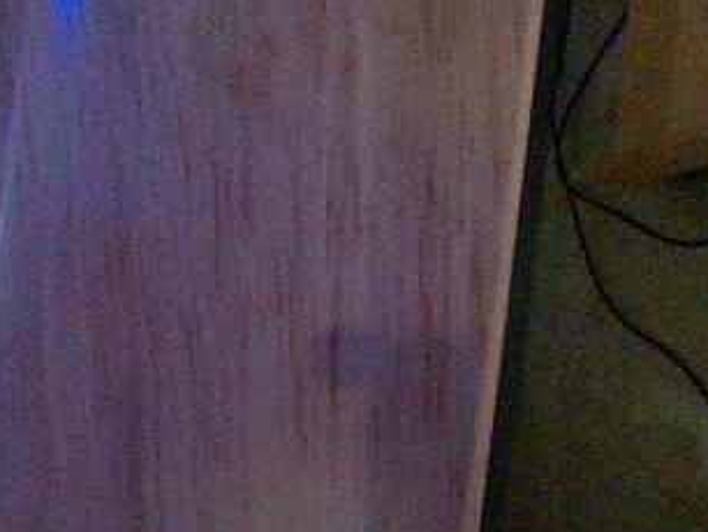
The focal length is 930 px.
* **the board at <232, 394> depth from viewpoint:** 3.0 inches
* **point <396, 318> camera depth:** 3.1 inches
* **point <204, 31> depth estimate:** 3.0 inches
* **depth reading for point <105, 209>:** 2.9 inches
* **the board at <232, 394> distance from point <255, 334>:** 0.2 inches
